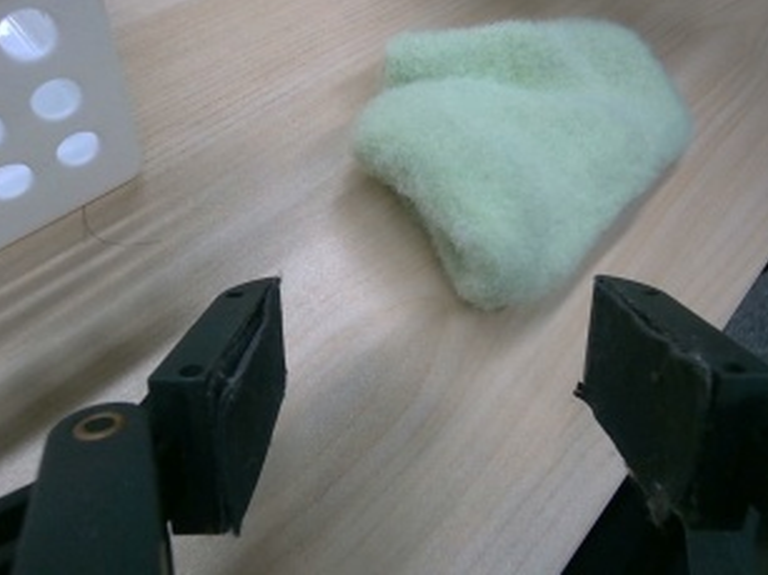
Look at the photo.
[request] Give me the width of the green fabric, please.
[reply] 7.6 cm
[request] Depth of the green fabric from the viewer?
[reply] 15.2 cm
